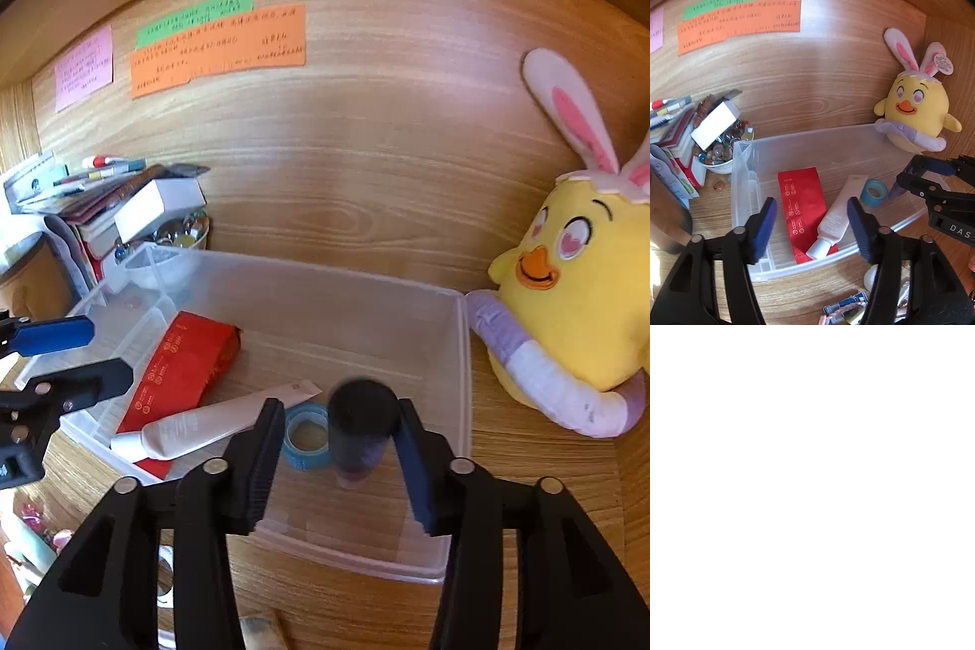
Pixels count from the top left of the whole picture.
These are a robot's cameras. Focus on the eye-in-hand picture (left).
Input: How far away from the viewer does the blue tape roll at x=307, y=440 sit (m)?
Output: It's 0.175 m away.
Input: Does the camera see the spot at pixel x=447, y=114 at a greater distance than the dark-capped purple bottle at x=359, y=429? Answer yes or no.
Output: Yes
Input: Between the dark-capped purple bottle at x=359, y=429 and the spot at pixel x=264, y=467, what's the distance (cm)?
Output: approx 3.5 cm
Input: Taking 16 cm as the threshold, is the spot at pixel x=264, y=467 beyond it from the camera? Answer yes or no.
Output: No
